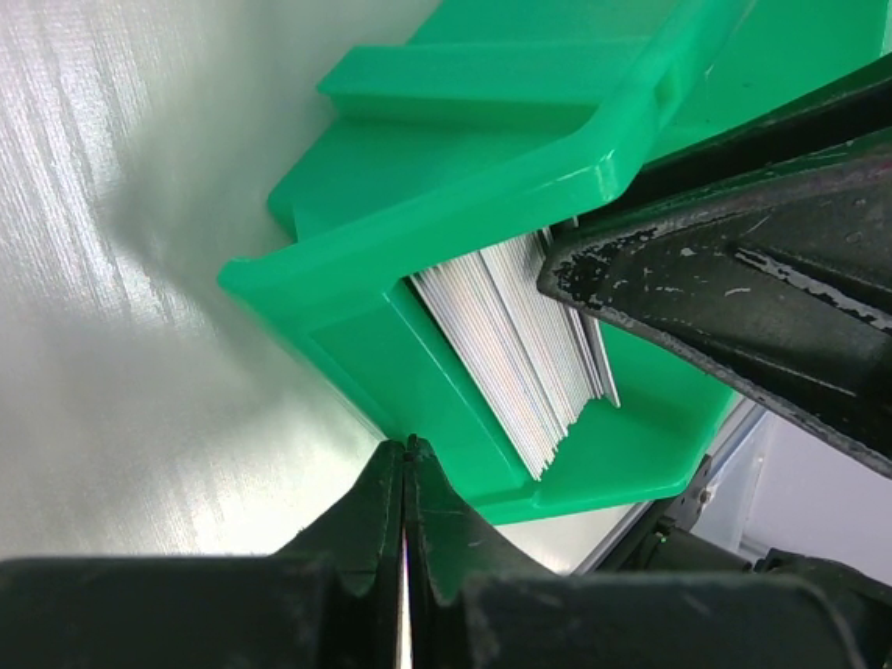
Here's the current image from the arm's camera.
Query: From the jaws, how far left or right is the green tray at x=484, y=131 in mm?
Result: right 14 millimeters
Query: How far back from the lens is the green tray at x=484, y=131 in mm?
Result: 110 millimeters
